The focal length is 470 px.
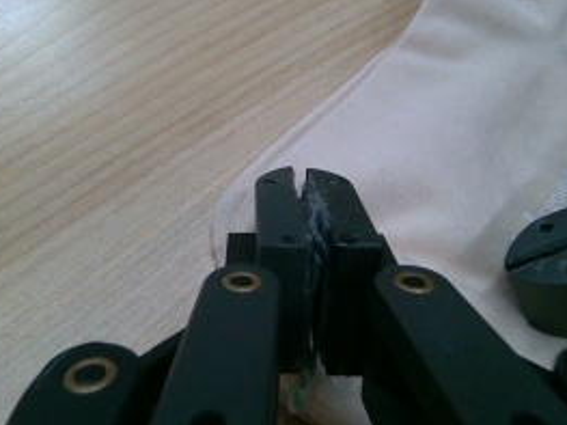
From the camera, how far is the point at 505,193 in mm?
127

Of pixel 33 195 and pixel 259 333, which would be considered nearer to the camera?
pixel 259 333

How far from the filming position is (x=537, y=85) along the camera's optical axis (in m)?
0.148

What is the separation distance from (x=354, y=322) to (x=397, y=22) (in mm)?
125

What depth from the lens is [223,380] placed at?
0.053 m

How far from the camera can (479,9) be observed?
0.513 feet

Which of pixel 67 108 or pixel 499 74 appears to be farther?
pixel 499 74

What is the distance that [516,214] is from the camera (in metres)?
0.124

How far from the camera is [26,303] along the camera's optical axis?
0.100 metres

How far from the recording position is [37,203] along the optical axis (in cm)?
11.1

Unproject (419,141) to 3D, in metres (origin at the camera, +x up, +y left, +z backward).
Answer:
(0.020, -0.037, -0.132)

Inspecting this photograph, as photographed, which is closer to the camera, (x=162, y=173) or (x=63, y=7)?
(x=162, y=173)

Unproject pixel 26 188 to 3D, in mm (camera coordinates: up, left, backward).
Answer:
(6, 64, -113)

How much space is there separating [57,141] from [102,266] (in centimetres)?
3.9

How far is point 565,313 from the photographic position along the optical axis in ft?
0.338

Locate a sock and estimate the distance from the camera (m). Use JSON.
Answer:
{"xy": [488, 126], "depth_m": 0.137}

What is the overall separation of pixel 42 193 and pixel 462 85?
0.404 feet
